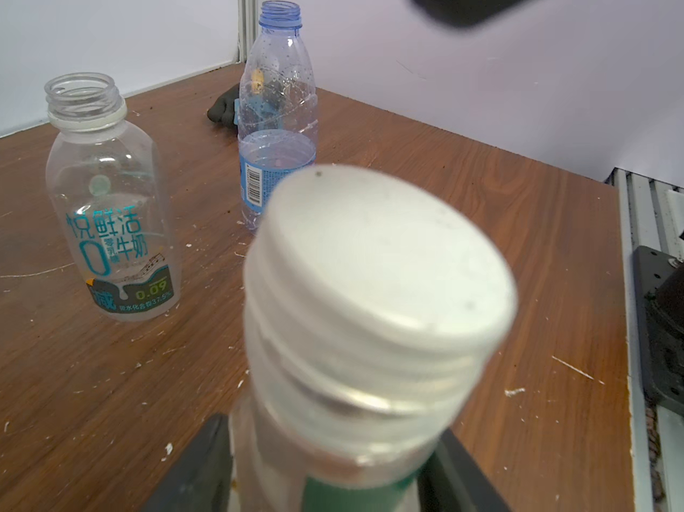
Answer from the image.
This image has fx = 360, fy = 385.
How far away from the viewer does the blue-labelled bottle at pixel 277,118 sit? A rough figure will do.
29 cm.
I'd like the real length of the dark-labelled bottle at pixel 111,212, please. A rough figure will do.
16 cm.
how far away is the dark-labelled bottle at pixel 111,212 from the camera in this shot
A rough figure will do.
22 cm.
